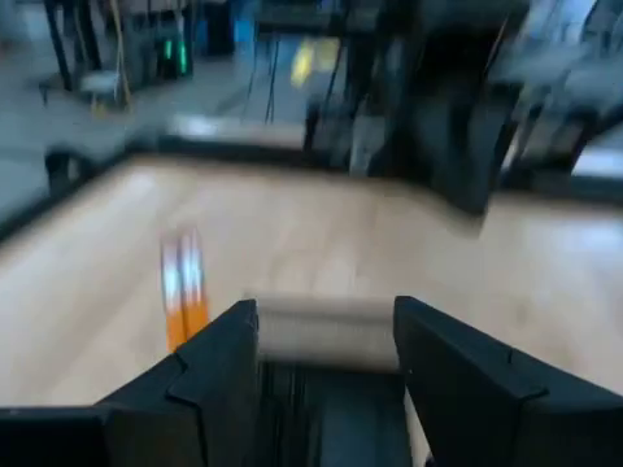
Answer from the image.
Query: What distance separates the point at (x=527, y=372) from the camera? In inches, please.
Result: 2.6 in
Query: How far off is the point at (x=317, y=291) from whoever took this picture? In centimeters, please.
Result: 34.8 cm
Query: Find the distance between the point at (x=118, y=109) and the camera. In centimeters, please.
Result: 361.1 cm
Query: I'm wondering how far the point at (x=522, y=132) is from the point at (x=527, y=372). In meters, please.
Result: 0.264 m
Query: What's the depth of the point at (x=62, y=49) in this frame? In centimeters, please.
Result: 362.8 cm
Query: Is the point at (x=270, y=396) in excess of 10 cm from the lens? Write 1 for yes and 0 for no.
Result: 1
